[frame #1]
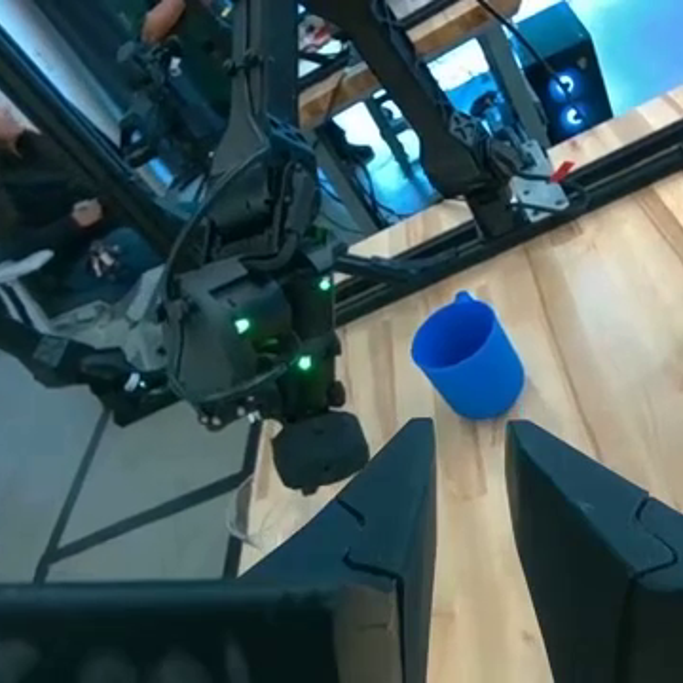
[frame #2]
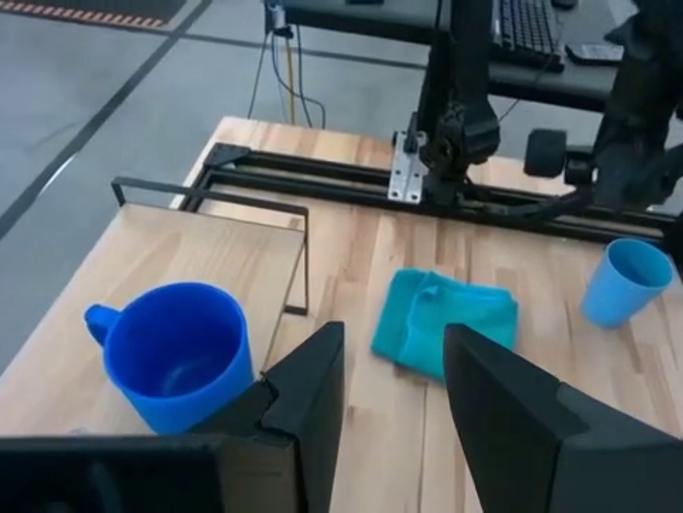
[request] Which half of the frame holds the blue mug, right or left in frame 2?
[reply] left
